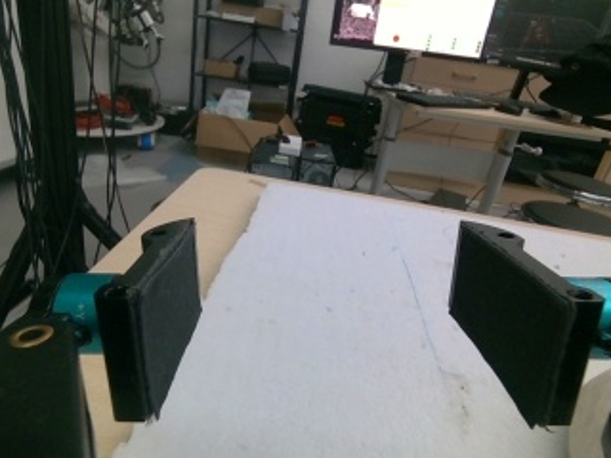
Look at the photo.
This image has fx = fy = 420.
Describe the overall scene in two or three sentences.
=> Two black gripper jaws with teal parts behind them extend over a wooden table that is mostly covered by a white sheet with a thin blue line on it. Behind the table is a cluttered workspace with a desk, screens, round stools, a cardboard box, black cases and a metal shelving unit. Dark cables and a black upright stand are on the left.
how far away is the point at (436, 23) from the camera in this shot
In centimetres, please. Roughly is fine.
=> ~161 cm.
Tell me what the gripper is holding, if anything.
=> Nothing; the jaws are open and empty.
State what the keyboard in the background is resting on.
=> The keyboard is on the desk in front of the monitors.
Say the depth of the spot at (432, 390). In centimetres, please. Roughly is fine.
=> ~21 cm.
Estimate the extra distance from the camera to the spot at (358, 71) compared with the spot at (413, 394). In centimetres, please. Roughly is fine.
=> ~282 cm.
